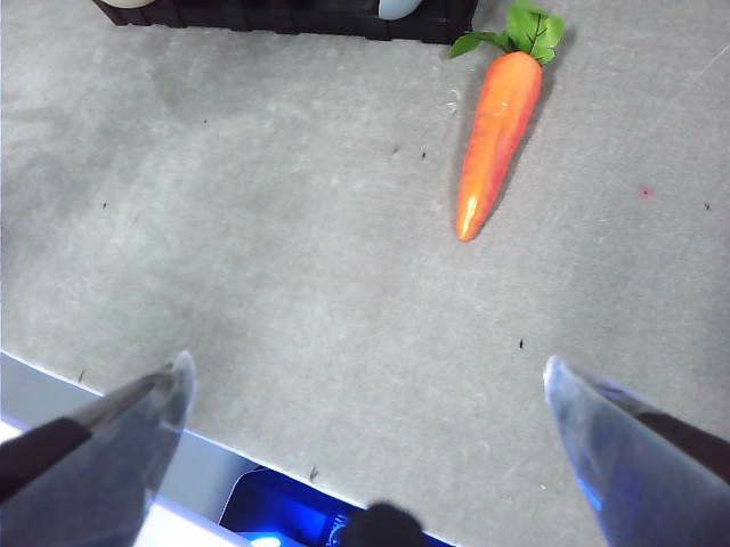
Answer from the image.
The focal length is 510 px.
Distance of the carrot at pixel (x=496, y=141) from the lens in centimetres?
36.1 centimeters
Left or right: which way must the jaws travel to line up with the carrot at pixel (x=496, y=141)?
right
How far is the carrot at pixel (x=496, y=141) displaced vertically from the end effector's aim, in the end effector frame in centimetres?
up: 2.7 centimeters
